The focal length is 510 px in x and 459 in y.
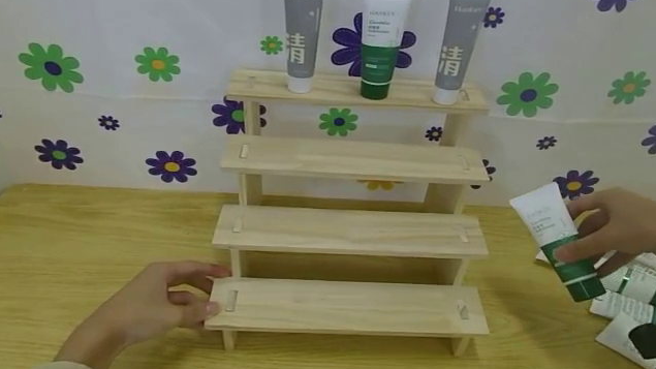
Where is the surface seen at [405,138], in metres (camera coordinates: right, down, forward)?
(0.108, -0.071, 0.698)

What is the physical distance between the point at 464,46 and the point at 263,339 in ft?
1.347

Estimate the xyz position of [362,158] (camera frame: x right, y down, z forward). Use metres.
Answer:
(0.040, -0.033, 0.572)

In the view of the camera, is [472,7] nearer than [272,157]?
Yes

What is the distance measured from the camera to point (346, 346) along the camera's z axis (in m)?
0.563

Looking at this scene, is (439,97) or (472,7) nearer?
(472,7)

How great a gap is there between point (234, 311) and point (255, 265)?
0.124m

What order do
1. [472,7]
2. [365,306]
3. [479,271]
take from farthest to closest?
[479,271] → [365,306] → [472,7]

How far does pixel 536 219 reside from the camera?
0.535m

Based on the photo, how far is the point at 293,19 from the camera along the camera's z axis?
0.524 meters

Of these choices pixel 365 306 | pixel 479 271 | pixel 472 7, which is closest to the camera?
pixel 472 7

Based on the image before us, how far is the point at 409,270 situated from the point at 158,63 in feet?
1.386

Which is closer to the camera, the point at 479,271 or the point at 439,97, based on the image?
the point at 439,97

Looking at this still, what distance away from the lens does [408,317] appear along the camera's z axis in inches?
21.34

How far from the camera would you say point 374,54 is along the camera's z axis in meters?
0.535

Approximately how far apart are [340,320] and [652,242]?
0.305 m

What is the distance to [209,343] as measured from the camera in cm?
56.6

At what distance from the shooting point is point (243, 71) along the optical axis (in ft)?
1.995

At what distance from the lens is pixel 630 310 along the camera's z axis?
598 millimetres

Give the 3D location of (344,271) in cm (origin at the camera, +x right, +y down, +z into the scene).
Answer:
(2.1, 12.2, 64.4)

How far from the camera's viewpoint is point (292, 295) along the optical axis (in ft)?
1.827

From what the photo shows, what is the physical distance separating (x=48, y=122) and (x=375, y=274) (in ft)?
1.606

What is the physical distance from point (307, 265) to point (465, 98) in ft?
0.978
